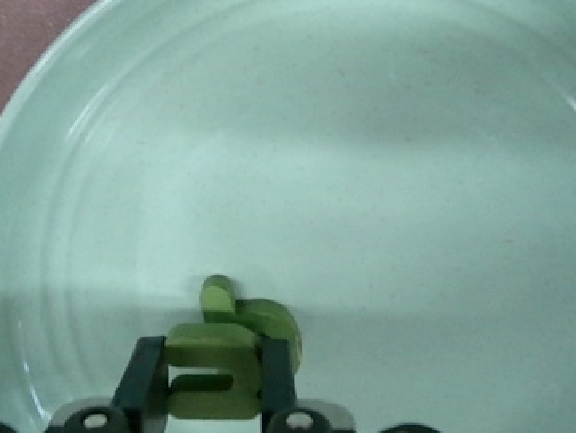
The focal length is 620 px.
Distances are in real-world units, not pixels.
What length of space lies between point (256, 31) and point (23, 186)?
0.233 feet

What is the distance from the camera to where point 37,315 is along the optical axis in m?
0.170

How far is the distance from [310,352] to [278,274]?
2.5cm

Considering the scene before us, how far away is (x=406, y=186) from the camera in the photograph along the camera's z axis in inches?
6.55

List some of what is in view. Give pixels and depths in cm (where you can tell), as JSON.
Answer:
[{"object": "green plate", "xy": [406, 141], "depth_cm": 16.3}, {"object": "green letter", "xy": [214, 368]}]

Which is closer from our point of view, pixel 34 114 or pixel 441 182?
pixel 34 114

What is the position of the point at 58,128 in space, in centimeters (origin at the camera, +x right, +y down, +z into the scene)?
(-5.8, -2.2, 15.1)

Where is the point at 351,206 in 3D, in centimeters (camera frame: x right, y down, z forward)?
(1.7, -0.3, 16.8)

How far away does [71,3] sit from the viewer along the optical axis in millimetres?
157

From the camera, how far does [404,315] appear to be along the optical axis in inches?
6.97

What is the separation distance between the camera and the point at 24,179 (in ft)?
0.500

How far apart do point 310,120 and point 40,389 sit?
0.346 ft

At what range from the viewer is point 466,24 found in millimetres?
151

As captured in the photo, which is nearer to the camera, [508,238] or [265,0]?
[265,0]

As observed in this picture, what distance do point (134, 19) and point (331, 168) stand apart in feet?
0.207

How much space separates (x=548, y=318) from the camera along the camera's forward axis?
0.576ft

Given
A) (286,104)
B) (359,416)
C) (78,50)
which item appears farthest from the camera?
(359,416)

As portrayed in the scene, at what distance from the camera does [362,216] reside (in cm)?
16.9
